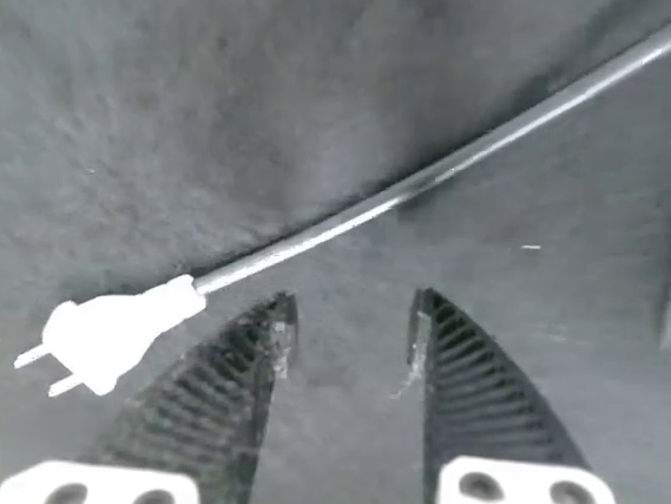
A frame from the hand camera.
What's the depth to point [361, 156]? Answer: ~0.139 m
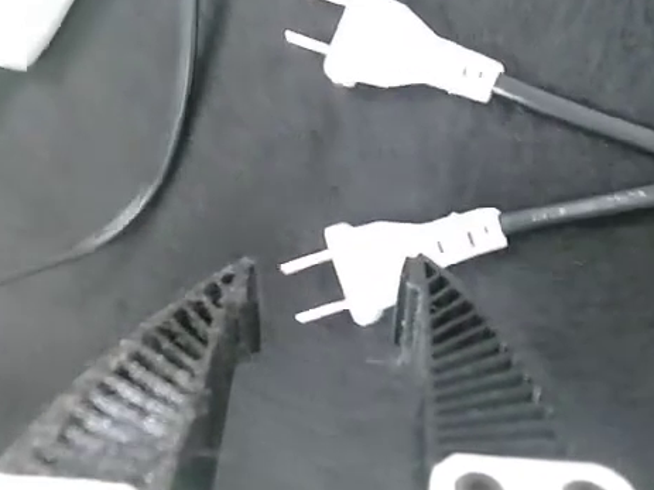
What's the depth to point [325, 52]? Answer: ~0.177 m
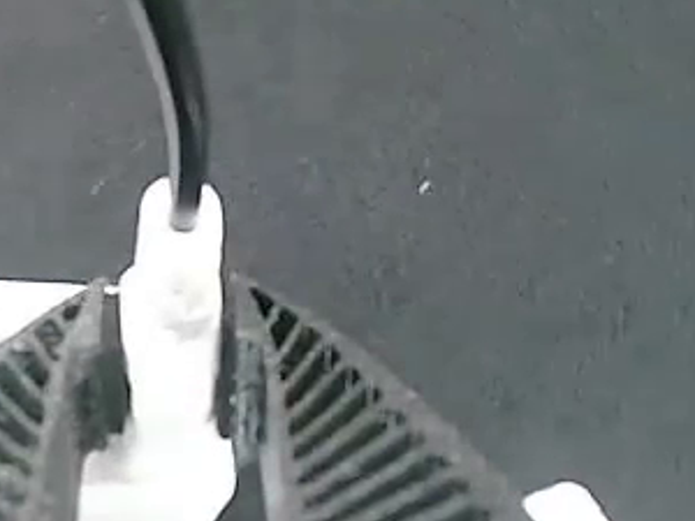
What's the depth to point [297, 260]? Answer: ~0.182 m
